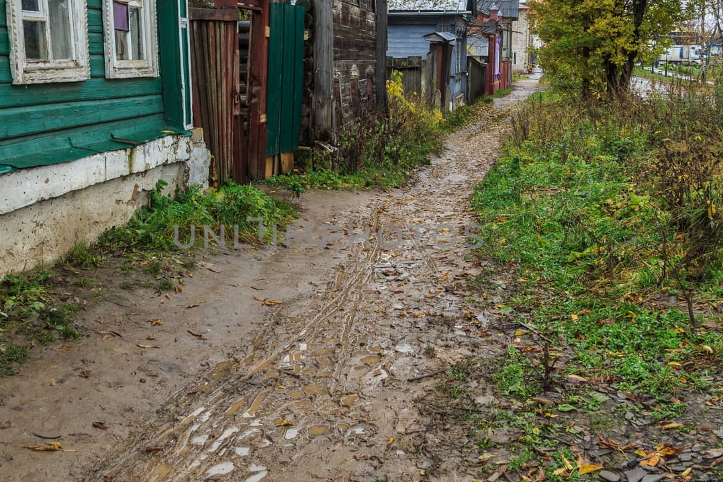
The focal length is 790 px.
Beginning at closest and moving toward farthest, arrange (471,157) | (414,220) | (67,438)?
(67,438)
(414,220)
(471,157)

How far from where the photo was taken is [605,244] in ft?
23.7

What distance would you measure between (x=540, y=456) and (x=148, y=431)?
6.79 feet

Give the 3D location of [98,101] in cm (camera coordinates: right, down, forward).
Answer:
(-237, -126, 699)

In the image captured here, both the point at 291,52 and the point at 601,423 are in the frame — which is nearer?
the point at 601,423

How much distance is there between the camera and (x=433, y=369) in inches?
205

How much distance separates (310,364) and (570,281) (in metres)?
2.62

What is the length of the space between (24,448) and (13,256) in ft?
7.38

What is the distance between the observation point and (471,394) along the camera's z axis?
4766 millimetres

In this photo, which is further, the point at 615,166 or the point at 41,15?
the point at 615,166

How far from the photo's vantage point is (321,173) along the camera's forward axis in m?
11.7

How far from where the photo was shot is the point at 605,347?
5360 millimetres

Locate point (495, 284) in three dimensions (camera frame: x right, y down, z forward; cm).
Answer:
(118, 39, 704)

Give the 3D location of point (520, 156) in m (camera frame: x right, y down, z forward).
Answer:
(2.71, -1.45, 13.61)

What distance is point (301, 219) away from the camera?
30.7 ft

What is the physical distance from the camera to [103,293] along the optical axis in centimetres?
590

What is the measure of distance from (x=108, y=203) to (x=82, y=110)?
0.88 metres

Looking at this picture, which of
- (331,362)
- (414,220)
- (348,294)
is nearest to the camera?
(331,362)

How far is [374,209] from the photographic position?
34.4ft

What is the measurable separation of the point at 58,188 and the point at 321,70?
6.66 meters

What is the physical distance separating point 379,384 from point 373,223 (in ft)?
15.7

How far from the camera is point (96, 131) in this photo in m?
6.96

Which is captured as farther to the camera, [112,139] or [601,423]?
[112,139]
